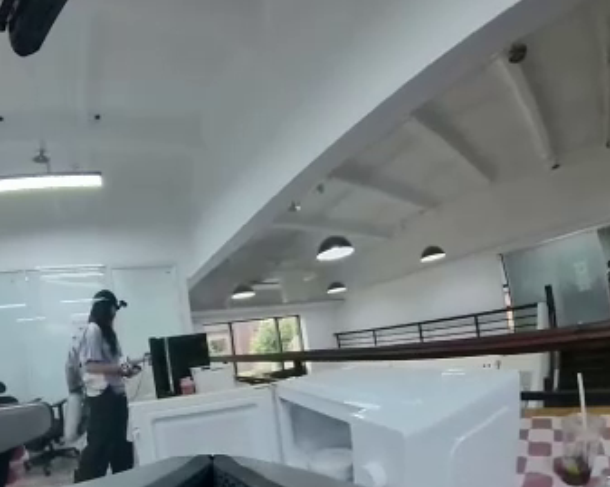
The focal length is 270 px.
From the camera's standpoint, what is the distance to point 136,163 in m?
3.096

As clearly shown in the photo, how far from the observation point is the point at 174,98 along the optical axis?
8.854 ft

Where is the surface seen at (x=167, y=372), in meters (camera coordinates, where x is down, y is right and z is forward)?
(0.936, -0.989, 1.683)

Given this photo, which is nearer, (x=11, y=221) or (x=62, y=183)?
(x=62, y=183)

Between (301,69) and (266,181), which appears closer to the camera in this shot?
(301,69)

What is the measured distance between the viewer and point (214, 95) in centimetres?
285.1

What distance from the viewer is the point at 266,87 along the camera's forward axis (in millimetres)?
2183

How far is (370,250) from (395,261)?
2.239ft

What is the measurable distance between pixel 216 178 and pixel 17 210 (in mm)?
2683

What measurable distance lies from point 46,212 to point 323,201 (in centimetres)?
438.5

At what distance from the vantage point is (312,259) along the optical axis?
642.9 centimetres

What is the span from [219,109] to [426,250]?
4530mm

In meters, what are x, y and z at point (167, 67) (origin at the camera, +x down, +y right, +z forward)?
(-1.788, -1.173, 2.350)

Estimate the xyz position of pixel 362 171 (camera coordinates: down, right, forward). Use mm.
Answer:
(-1194, 967, 4809)

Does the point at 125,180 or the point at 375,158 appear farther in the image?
the point at 375,158

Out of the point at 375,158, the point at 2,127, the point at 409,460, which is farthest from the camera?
the point at 375,158

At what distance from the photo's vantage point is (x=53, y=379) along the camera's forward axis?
2000 millimetres

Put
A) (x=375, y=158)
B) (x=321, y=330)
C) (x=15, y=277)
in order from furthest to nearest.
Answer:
(x=321, y=330)
(x=375, y=158)
(x=15, y=277)

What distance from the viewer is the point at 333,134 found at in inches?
65.96

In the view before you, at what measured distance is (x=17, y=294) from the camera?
2.060 metres

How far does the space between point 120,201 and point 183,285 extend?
1494 mm

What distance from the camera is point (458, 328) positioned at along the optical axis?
508.5cm

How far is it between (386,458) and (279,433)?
404 mm
